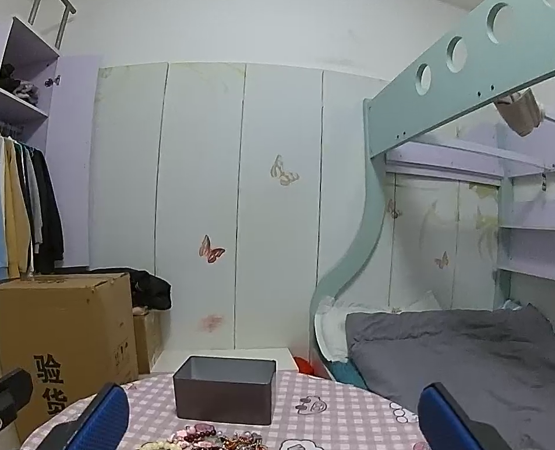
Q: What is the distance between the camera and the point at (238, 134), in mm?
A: around 1716 millimetres
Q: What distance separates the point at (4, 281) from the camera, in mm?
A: around 1046 millimetres
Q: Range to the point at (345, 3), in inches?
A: around 71.9 inches
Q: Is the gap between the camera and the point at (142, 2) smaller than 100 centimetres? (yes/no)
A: no
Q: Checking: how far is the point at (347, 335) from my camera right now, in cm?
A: around 147.3 centimetres
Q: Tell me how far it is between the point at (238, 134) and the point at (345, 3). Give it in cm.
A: around 107.5 centimetres
